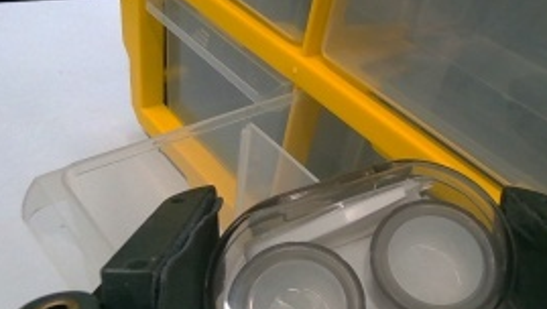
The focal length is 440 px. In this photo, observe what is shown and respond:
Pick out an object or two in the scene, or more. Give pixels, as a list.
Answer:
- small clear oval plastic case [358,275]

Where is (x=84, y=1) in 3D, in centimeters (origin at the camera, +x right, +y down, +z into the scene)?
(-17.9, -14.6, 45.5)

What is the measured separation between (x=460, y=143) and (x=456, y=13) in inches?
1.56

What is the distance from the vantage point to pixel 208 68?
242mm

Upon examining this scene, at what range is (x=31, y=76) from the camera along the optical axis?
347mm

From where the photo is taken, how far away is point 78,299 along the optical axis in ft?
0.214

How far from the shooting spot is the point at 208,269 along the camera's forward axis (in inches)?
3.22

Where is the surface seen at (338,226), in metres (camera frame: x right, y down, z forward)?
(0.012, 0.013, 0.077)

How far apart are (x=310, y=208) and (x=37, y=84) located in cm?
31.9

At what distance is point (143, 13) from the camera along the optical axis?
26.3cm

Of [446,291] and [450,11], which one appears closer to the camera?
[446,291]

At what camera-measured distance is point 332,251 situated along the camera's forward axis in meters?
0.073

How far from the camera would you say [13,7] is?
423 mm

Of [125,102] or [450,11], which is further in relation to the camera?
[125,102]

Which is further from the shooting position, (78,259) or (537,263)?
(78,259)

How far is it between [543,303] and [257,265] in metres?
0.051

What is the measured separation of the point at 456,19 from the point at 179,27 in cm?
15.0

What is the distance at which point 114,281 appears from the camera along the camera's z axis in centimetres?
6.6
